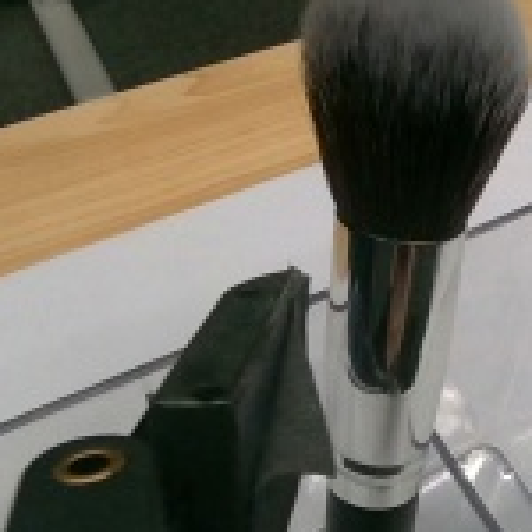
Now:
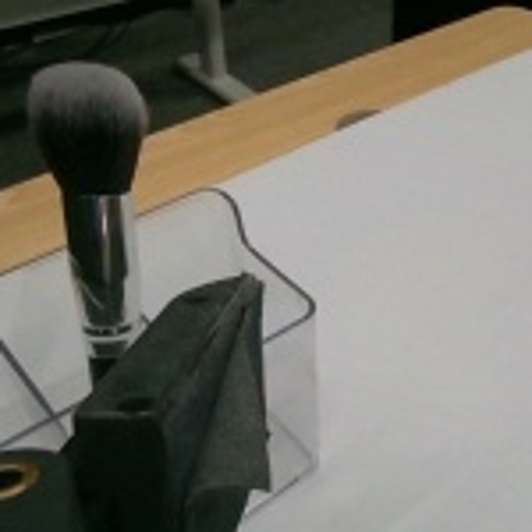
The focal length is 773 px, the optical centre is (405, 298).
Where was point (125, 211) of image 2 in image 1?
[456, 265]
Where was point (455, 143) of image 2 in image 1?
out of view
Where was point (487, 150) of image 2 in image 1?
out of view
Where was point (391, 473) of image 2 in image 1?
out of view
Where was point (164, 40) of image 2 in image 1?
out of view
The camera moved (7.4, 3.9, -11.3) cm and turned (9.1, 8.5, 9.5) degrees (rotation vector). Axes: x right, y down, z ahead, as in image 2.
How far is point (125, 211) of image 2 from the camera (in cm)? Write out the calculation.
Match in image 1: (456, 265)
Lens distortion: small
With the camera's turn undone = (456, 265) rotated by (-9.1, -8.5, -9.5) degrees = (345, 389)
Parallax in x = 345 - 125 = 220 px
Pixels from centre = 345 - 405 = -60 px
Depth = (focal length * move right - pixels from centre * move ahead) / parallax = (773 * 7.4 - (-60) * (-11.3)) / 220 = (5720.2 - 678) / 220 = 5042.2 / 220 = 22.9 cm
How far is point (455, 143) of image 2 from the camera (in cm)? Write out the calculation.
Match in image 1: out of view, so can't triangulate
Depth: about 48.7 cm
